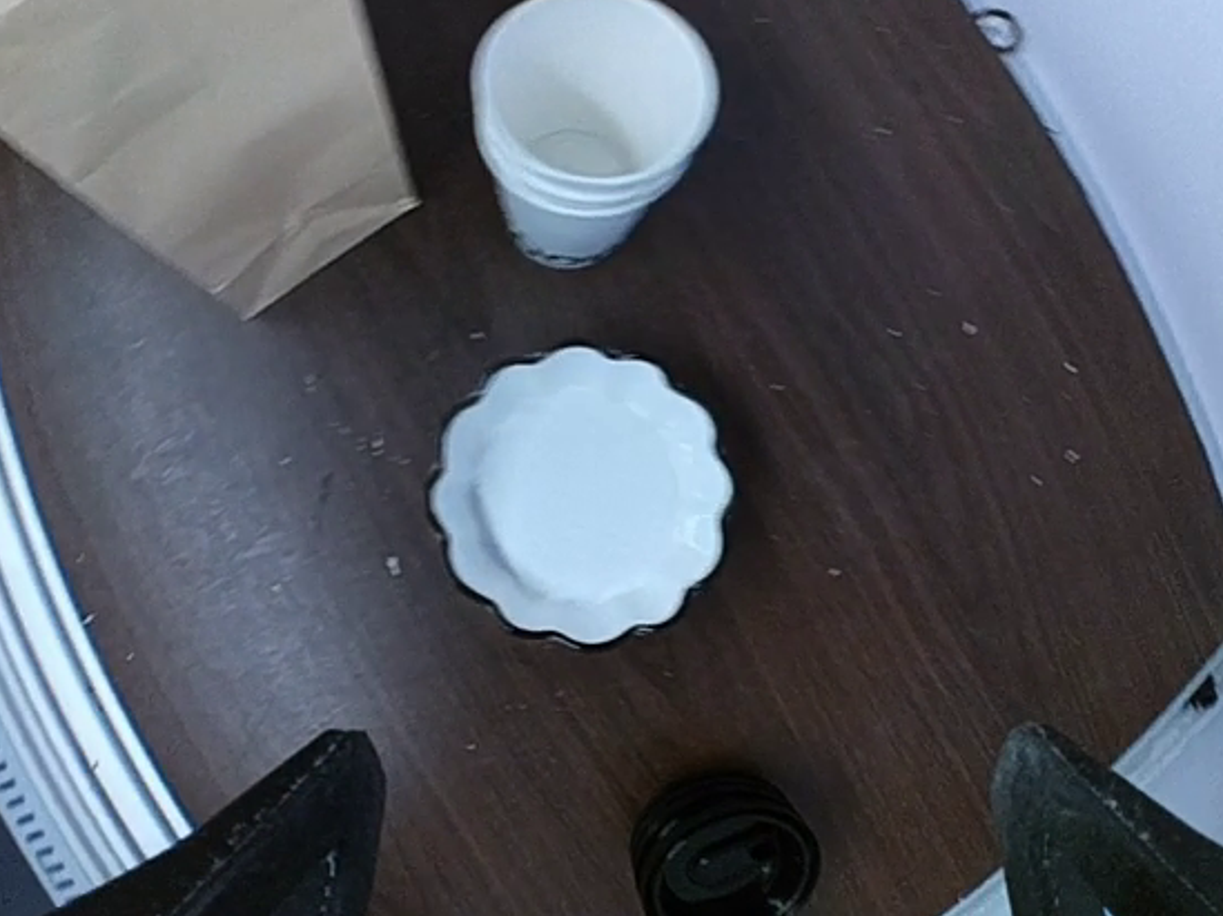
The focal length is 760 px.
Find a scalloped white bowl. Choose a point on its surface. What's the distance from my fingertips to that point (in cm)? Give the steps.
Where the fingertips would meet: pixel (689, 789), depth: about 9.2 cm
Scalloped white bowl: pixel (580, 495), depth: about 37.0 cm
Ahead = object depth - fingertip depth = 37.0 - 9.2 = 27.8 cm
Right of the fingertips: about -4.9 cm
Down from the fingertips: about 0.1 cm
Distance = sqrt(ahead^2 + right^2 + down^2) = sqrt(27.8^2 + (-4.9)^2 + 0.1^2) = 28.2 cm
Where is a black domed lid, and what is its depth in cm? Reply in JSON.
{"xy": [722, 848], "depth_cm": 32.0}
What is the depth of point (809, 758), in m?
0.381
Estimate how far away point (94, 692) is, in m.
0.301
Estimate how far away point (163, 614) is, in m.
0.320
